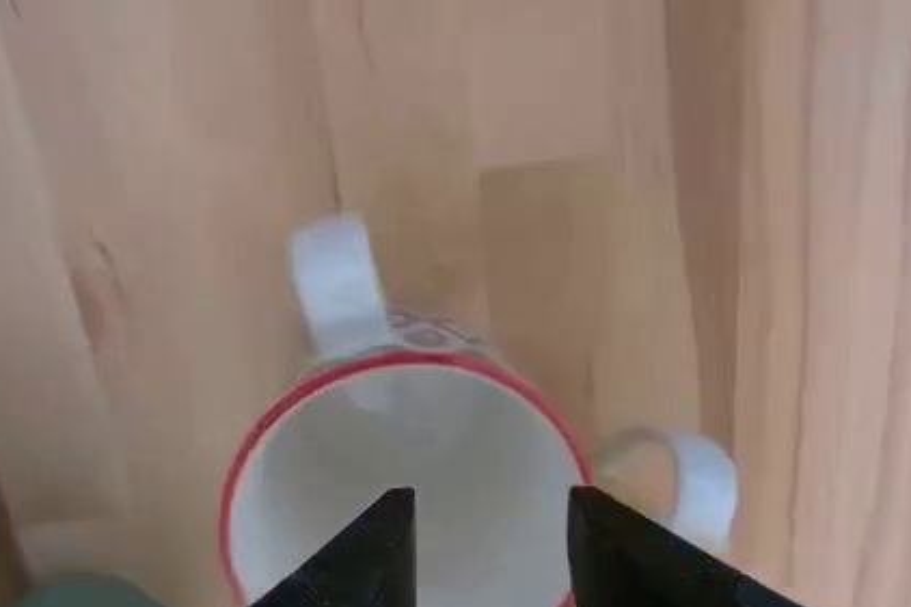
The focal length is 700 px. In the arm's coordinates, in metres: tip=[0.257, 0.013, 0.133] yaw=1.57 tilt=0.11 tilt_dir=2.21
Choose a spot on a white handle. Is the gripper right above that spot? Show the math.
White handle: pixel (331, 247)
Where the gripper would land: (431, 326)
Offset right in the picture: about -0.029 m
Offset up in the picture: about 0.036 m
Picture right, in the arm's axes = (cos(yaw), sin(yaw)) = (cos(1.57), sin(1.57)) = (0.001, 1.000)
Picture up, in the arm's axes = (-sin(yaw), cos(yaw)) = (-1.000, 0.001)
Move = offset right * picture right + offset up * picture up = -0.029 * (0.001, 1.000) + 0.036 * (-1.000, 0.001) = (-0.036, -0.029) m
Goal = tip + move = (0.257, 0.013) + (-0.036, -0.029) = (0.221, -0.016) m
Distance to move = sqrt((-0.036)^2 + (-0.029)^2) = 0.046 m
Lined up (within 0.02 m)? 0.046 >= 0.02, so no
